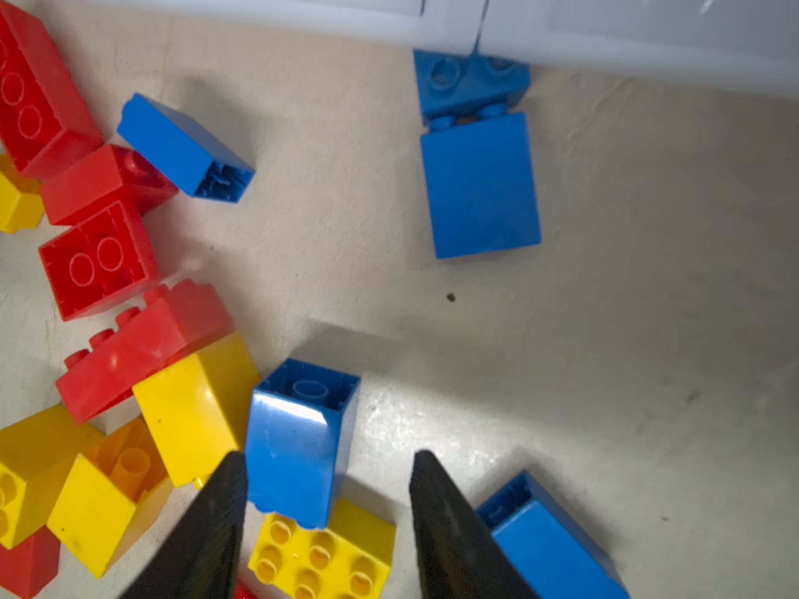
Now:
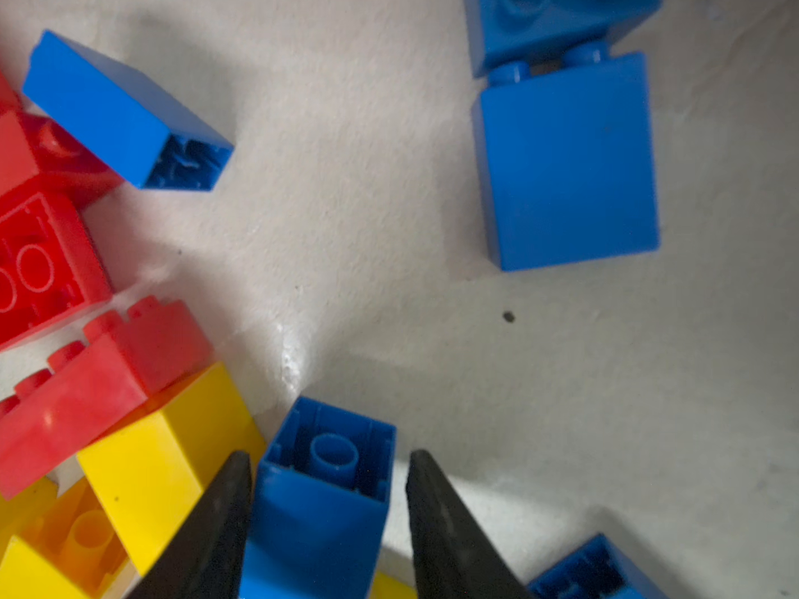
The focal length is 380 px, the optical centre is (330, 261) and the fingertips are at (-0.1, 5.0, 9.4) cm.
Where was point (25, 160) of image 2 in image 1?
[114, 176]
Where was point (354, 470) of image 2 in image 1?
[324, 398]
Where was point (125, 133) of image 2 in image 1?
[183, 159]
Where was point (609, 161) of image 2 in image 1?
[506, 182]
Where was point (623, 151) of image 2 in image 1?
[515, 176]
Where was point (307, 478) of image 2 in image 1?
[289, 398]
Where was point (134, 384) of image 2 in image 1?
[178, 333]
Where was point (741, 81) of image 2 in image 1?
[603, 131]
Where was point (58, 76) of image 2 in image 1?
[142, 122]
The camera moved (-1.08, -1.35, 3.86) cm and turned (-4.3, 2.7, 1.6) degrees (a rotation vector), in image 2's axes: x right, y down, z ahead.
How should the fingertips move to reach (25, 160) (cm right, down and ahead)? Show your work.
Match in image 1: (114, 176)
Lens distortion: small
With the camera's turn undone = (114, 176) rotated by (4.3, -2.7, -1.6) degrees = (82, 149)
Parallax in x = 82 - 25 = 57 px
Pixels from centre = 82 - 330 = -248 px
Depth = (focal length * move right - pixels from centre * move ahead) / parallax = (380 * (-1.08) - (-248) * 3.86) / 57 = (-410.4 - (-957.28)) / 57 = 546.88 / 57 = 9.6 cm
Right of the camera ≈ -7.7 cm
Down from the camera ≈ -2.4 cm
Offset = (right, down, depth) - fingertips = (-7.7, -2.4, 9.6) - (-0.1, 5.0, 9.4) = (-7.6, -7.4, 0.2) cm
Between the fingers? no
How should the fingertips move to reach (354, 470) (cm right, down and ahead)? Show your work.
Match in image 1: (324, 398)
Lens distortion: small
With the camera's turn undone = (324, 398) rotated by (4.3, -2.7, -1.6) degrees = (310, 367)
Parallax in y = 367 - 470 = -103 px
Pixels from centre = 367 - 261 = 106 px
Depth = (focal length * move down - pixels from centre * move ahead) / parallax = (380 * (-1.35) - 106 * 3.86) / (-103) = (-513 - 409.16) / (-103) = -922.16 / (-103) = 9.0 cm
Right of the camera ≈ 0.6 cm
Down from the camera ≈ 4.6 cm
Offset = (right, down, depth) - fingertips = (0.6, 4.6, 9.0) - (-0.1, 5.0, 9.4) = (0.7, -0.4, -0.4) cm
Between the fingers? yes
